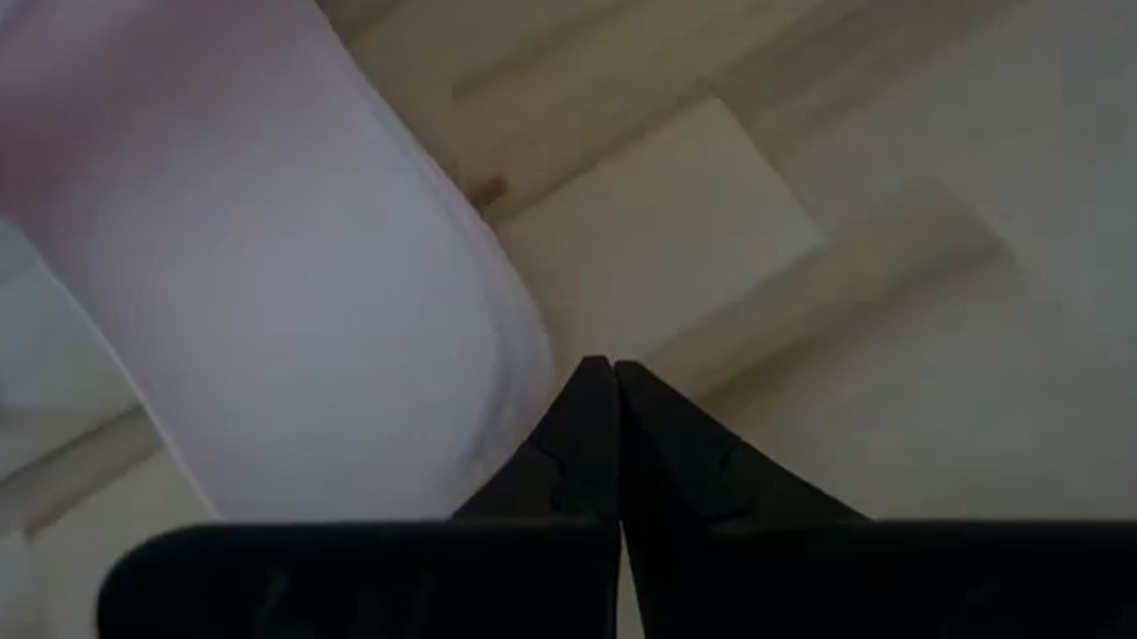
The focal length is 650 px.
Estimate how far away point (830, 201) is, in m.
0.135
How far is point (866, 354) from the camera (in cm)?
12.7
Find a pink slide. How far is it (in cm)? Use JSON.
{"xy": [149, 113], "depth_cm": 16.5}
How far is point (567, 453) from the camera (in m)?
0.072
